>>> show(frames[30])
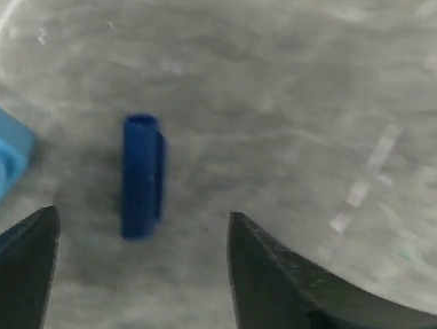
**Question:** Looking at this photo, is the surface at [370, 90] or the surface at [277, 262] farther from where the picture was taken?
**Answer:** The surface at [370, 90]

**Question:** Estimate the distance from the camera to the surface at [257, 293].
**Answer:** 10.5 cm

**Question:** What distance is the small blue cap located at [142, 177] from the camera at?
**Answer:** 14.2 cm

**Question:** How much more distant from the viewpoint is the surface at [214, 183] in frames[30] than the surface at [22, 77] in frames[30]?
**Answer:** 3.2 cm

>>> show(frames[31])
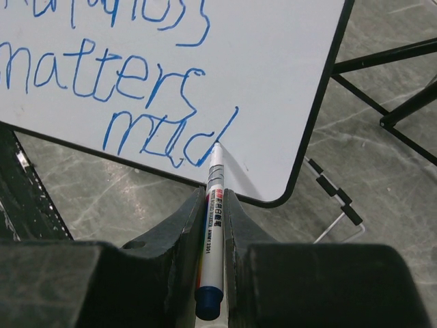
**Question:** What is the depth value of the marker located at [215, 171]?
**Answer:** 16.4 cm

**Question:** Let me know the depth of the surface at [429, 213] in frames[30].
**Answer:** 19.2 cm

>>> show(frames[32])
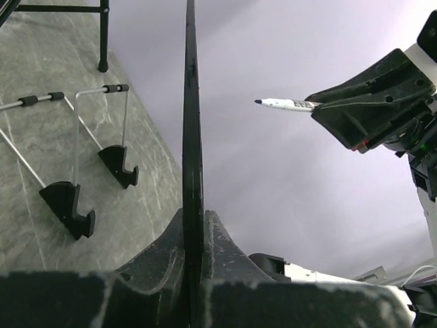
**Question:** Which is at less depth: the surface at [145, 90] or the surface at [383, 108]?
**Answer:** The surface at [383, 108]

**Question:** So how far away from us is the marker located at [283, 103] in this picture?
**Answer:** 30.5 cm

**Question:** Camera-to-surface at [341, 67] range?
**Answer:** 72.4 cm

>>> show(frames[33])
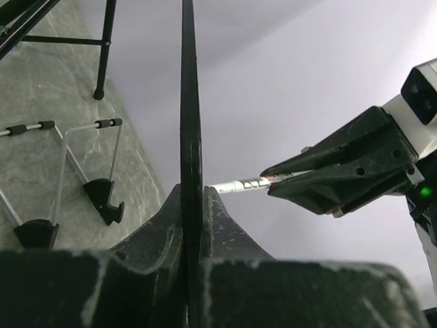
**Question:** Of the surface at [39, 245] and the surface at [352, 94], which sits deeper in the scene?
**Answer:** The surface at [352, 94]

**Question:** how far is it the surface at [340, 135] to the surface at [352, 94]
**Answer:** 46.3 cm

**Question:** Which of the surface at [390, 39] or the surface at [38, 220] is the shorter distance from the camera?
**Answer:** The surface at [38, 220]

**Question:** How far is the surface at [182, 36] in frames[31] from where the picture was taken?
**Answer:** 19.1 cm

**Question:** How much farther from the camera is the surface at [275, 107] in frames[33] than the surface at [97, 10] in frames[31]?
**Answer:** 55.6 cm

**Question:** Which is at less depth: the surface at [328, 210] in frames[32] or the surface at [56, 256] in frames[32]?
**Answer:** The surface at [56, 256] in frames[32]

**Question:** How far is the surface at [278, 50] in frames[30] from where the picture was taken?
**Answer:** 14.6 cm

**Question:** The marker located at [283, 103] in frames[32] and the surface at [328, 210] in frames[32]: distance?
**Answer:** 55.2 cm

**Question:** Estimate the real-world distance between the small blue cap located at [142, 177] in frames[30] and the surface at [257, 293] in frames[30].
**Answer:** 5.6 cm

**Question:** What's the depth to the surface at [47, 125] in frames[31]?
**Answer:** 24.7 cm

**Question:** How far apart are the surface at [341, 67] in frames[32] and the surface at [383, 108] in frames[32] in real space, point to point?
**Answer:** 41.9 cm

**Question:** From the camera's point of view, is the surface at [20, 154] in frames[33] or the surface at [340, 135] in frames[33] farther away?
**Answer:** The surface at [20, 154] in frames[33]

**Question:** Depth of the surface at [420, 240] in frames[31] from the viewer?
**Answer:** 39.0 cm

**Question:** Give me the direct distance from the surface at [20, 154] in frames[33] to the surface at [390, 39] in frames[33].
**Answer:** 70.5 cm

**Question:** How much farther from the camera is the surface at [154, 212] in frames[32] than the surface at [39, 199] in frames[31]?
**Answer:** 16.3 cm

